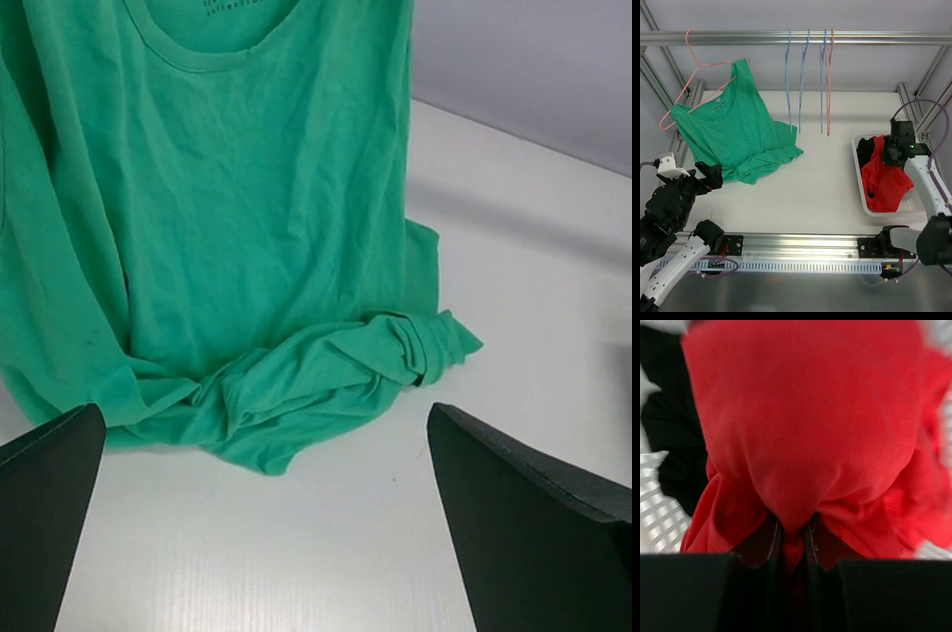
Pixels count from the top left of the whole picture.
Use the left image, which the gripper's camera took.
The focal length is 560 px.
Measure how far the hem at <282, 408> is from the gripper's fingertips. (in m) ~0.263m
